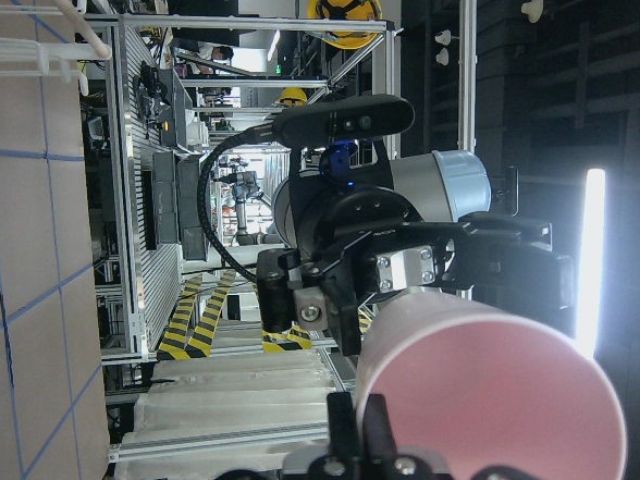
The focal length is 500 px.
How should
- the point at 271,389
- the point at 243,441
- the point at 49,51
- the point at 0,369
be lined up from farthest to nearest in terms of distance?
1. the point at 271,389
2. the point at 243,441
3. the point at 0,369
4. the point at 49,51

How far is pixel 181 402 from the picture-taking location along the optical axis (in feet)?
8.174

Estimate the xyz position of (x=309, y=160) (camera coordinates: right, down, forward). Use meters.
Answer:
(-0.007, -0.053, 0.333)

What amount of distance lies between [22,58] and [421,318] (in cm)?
65.7

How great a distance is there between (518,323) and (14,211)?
805 millimetres

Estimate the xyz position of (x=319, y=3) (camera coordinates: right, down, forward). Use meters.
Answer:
(-0.002, -0.855, 1.821)

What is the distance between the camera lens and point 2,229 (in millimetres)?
723

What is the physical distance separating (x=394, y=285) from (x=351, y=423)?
0.355ft

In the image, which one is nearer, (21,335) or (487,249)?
(487,249)

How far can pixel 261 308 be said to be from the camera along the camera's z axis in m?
0.218

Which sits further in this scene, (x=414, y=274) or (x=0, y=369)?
(x=0, y=369)

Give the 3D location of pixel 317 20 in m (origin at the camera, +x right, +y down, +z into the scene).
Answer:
(-0.009, -0.748, 1.711)

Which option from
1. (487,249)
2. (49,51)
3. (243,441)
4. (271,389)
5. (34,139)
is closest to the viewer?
(487,249)

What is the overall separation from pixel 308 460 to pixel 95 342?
1.181 m

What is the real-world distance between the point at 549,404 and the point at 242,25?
175.5 centimetres

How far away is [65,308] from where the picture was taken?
0.979m

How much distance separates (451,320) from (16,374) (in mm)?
787

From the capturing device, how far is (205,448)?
158.3 cm

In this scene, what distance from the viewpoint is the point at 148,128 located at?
6.509 feet

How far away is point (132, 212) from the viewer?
5.521ft

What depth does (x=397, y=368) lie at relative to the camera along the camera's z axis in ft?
0.668

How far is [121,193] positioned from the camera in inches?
65.39

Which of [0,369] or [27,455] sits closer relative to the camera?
[0,369]
